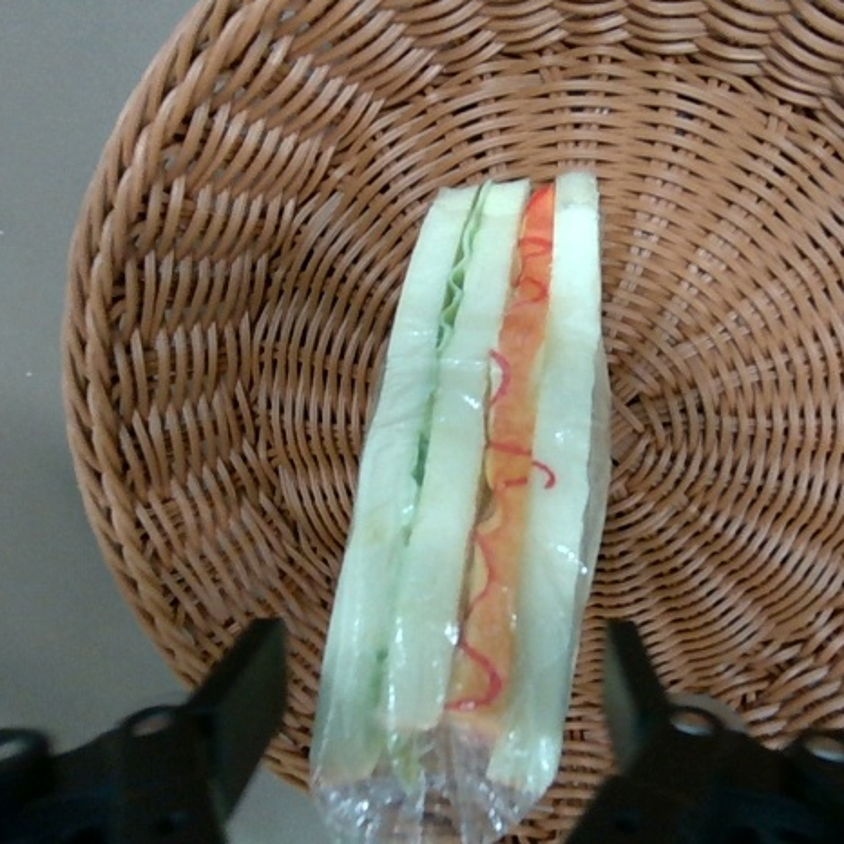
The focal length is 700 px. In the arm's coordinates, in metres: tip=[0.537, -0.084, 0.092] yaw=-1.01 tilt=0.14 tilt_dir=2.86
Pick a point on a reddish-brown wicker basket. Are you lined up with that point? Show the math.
Reddish-brown wicker basket: at (832, 160)
Spot straight below the gripper: (449, 643)
Error right in the picture ≈ 0.100 m
Error up in the picture ≈ 0.112 m
Picture right, in the arm's axes = (cos(yaw), sin(yaw)) = (cos(-1.01), sin(-1.01)) = (0.532, -0.847)
Picture up, in the arm's axes = (-sin(yaw), cos(yaw)) = (0.847, 0.532)
Move = error right × picture right + error up × picture up = 0.100 × (0.532, -0.847) + 0.112 × (0.847, 0.532) = (0.148, -0.025) m
New position = tip + move = (0.537, -0.084) + (0.148, -0.025) = (0.685, -0.109) m
Length of the move = √(0.148² + (-0.025)²) = 0.150 m
Lined up (within 0.02 m)? 0.150 ≥ 0.02, so no
